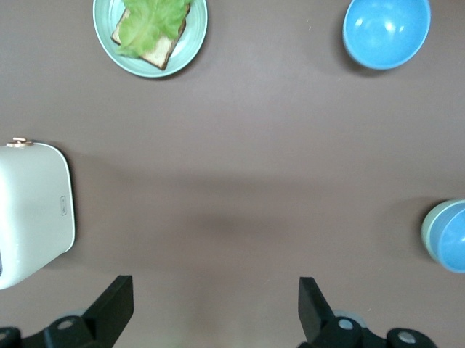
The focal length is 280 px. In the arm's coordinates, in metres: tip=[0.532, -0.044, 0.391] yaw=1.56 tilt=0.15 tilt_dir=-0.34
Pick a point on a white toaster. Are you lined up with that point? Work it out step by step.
White toaster: at (36, 195)
Where the gripper would land: (239, 162)
Gap right in the picture ≈ -0.336 m
Gap up in the picture ≈ -0.034 m
Picture right, in the arm's axes = (cos(yaw), sin(yaw)) = (cos(1.56), sin(1.56)) = (0.011, 1.000)
Picture up, in the arm's axes = (-sin(yaw), cos(yaw)) = (-1.000, 0.011)
Move = gap right * picture right + gap up * picture up = -0.336 * (0.011, 1.000) + (-0.034) * (-1.000, 0.011) = (0.030, -0.336) m
New position = tip + move = (0.532, -0.044) + (0.030, -0.336) = (0.562, -0.380) m
Length of the move = sqrt(0.030^2 + (-0.336)^2) = 0.337 m
Lined up (within 0.02 m)? 0.337 >= 0.02, so no
